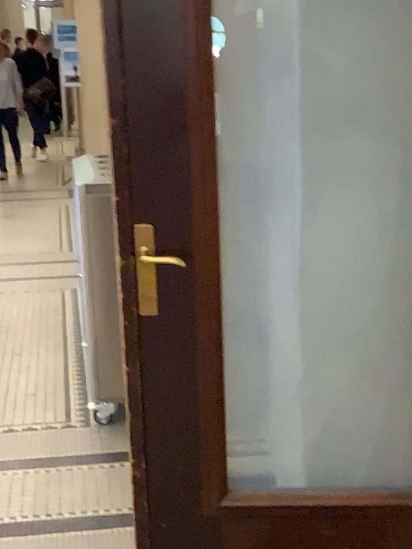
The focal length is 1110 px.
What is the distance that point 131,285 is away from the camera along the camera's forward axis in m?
2.89

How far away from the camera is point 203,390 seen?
294 cm

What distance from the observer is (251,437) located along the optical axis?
3.74 metres

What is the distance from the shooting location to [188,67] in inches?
110

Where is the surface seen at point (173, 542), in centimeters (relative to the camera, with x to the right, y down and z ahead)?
(-9, 74, 303)

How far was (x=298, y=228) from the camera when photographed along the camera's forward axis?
3.10 metres

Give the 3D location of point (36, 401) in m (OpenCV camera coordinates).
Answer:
(-0.75, 0.56, 4.89)

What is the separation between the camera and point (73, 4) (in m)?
2.85

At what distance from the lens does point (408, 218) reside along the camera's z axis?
3.04 m

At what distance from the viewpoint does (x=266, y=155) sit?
354cm

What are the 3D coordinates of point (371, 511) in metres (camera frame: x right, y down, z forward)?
(0.46, 0.65, 3.01)

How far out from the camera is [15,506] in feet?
12.6
